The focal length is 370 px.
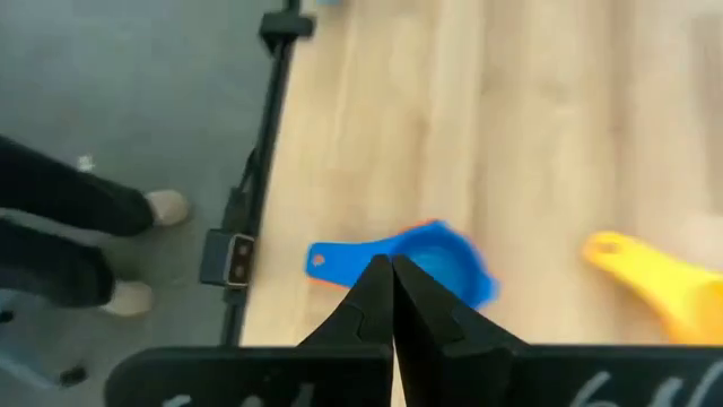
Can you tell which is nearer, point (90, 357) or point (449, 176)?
point (449, 176)

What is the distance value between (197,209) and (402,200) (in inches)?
43.54

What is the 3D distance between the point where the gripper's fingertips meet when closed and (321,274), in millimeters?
207

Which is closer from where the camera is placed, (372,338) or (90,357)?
(372,338)

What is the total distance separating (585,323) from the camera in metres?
0.308

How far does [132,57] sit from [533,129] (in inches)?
63.83

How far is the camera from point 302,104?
0.385 m

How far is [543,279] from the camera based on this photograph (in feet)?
1.048

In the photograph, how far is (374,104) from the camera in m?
0.376

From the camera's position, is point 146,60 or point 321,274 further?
point 146,60

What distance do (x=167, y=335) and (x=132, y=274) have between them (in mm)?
250

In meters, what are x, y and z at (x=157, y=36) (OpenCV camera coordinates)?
(-0.802, -0.679, 1.462)

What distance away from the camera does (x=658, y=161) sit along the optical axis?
1.085 ft

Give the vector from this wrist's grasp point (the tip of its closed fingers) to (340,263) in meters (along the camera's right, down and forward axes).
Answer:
(-0.024, 0.030, 0.193)

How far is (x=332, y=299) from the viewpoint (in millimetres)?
337

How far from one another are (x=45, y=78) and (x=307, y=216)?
5.706ft

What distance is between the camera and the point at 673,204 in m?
0.321

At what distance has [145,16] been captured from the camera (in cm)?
149.0

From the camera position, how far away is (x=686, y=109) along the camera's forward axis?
0.338 meters

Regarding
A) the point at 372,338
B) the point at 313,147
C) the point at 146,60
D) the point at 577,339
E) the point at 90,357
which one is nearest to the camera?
the point at 372,338

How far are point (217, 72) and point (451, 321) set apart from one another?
153.2 cm

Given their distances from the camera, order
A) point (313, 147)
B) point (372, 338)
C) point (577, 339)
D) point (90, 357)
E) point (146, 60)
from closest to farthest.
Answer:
point (372, 338), point (577, 339), point (313, 147), point (90, 357), point (146, 60)

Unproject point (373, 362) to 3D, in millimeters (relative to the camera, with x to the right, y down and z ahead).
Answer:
(2, 15, 35)

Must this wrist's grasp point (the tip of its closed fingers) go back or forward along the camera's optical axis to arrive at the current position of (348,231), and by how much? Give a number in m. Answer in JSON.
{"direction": "forward", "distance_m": 0.240}

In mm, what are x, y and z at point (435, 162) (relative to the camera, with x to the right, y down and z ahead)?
(76, -42, 355)

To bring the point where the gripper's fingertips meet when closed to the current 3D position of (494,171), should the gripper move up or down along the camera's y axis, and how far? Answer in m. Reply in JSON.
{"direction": "up", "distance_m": 0.051}

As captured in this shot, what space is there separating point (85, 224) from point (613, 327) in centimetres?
116.4
